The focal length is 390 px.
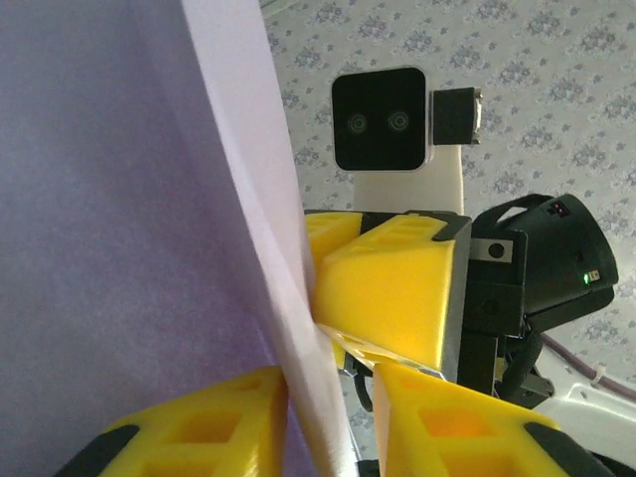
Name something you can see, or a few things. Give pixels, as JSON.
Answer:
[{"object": "paper", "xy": [130, 199]}]

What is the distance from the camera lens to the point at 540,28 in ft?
1.963

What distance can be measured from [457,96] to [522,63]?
56.7 cm

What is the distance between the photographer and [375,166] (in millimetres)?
175

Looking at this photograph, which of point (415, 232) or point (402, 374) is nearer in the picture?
point (402, 374)

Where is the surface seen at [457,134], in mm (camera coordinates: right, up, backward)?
(56, 43, -161)

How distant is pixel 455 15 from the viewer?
0.648m

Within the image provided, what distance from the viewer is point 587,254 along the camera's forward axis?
0.649 ft

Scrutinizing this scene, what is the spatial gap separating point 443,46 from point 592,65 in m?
0.224

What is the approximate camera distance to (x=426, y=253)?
0.317ft

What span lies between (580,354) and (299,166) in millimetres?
551

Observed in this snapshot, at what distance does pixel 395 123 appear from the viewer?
0.544 feet

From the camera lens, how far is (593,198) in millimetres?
574

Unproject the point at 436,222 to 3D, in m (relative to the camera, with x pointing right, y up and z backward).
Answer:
(0.038, 0.006, -0.131)

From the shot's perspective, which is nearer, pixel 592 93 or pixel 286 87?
pixel 592 93

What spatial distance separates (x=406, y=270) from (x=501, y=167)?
610 mm

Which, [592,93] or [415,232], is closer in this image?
[415,232]

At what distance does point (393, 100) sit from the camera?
0.537 feet
